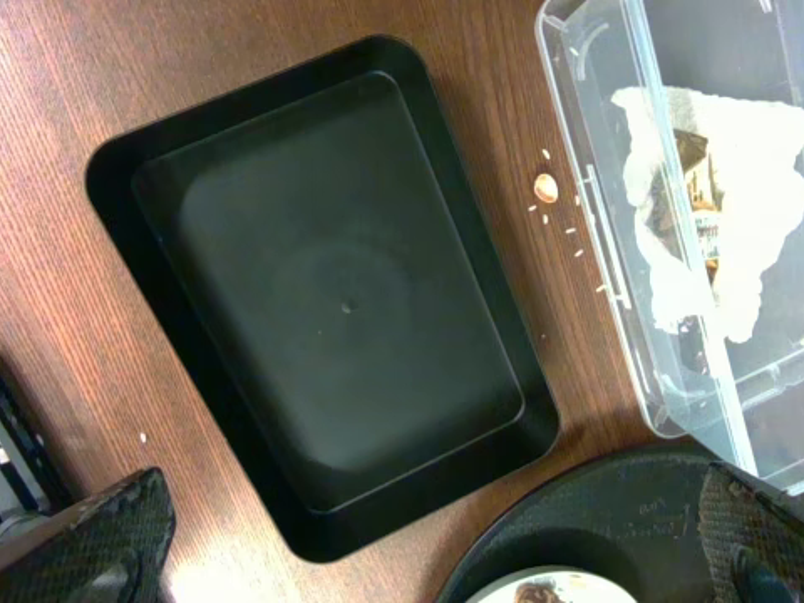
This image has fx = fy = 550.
**Question:** distance from fingertips to the shallow black tray @ (283,201)?
(a) 26.9 centimetres (b) 6.8 centimetres (c) 13.5 centimetres (d) 3.4 centimetres
**Answer:** a

